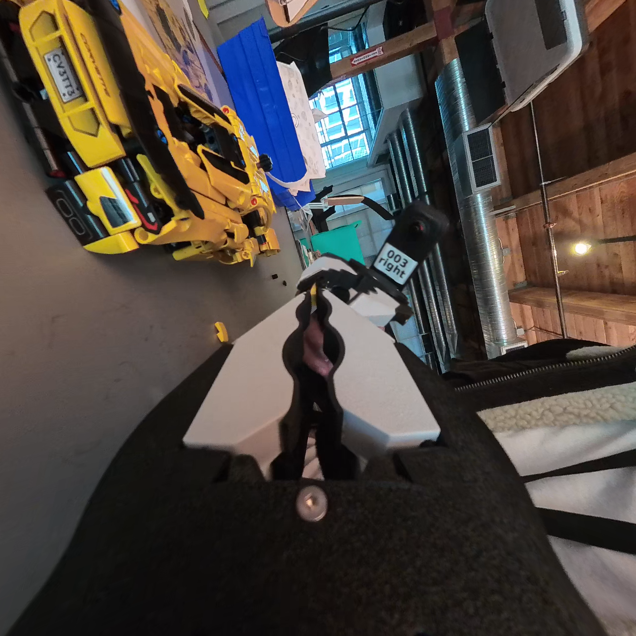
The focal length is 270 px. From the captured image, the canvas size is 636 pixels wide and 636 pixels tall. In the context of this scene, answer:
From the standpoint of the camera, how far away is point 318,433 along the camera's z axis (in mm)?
290

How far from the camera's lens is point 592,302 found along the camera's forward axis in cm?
264.8

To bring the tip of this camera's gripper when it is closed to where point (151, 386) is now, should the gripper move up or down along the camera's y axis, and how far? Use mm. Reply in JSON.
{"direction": "down", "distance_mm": 50}

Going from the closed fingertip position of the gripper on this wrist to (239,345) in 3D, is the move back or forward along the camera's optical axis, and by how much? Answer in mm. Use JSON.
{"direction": "back", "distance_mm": 58}

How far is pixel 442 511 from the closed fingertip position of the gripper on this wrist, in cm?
11.7

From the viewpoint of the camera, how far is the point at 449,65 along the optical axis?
9.872ft

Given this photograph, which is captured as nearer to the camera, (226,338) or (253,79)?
(226,338)

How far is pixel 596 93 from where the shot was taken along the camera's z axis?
7.848 feet

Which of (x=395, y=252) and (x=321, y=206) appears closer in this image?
(x=395, y=252)

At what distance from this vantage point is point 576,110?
2.590 meters

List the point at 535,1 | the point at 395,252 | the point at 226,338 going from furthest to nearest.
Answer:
the point at 535,1 → the point at 395,252 → the point at 226,338

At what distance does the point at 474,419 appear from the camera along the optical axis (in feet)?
0.230

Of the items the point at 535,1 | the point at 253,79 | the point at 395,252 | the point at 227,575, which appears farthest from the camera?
the point at 535,1

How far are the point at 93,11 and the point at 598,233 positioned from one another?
3.970m

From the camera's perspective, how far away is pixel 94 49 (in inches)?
3.85

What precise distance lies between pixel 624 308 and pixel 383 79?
500.8 cm

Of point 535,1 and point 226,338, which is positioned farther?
point 535,1

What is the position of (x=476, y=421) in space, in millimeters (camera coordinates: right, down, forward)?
(41, 27, 69)

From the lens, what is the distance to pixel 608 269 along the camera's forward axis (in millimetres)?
2693

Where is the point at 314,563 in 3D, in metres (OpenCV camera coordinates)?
(-0.001, 0.039, 0.043)

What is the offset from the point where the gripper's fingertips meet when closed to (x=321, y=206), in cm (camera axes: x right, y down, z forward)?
(2.2, -68.8, 152.3)

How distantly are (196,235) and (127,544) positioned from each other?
136 millimetres

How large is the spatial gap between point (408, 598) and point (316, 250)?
61.31 inches

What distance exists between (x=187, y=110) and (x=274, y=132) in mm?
439

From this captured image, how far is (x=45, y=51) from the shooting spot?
0.097m

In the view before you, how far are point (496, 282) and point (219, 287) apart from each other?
3.930 m

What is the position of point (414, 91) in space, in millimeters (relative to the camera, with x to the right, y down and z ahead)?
(1704, -4002, 4724)
